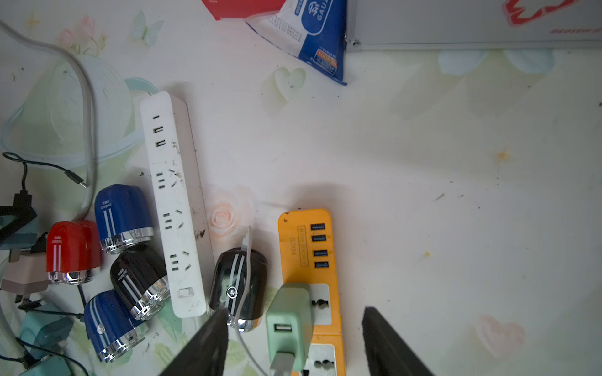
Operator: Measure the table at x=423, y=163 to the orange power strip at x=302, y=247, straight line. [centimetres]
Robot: 13.8 cm
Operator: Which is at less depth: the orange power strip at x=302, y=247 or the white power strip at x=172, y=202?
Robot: The orange power strip
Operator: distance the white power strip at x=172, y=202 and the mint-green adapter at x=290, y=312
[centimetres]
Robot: 16.6 cm
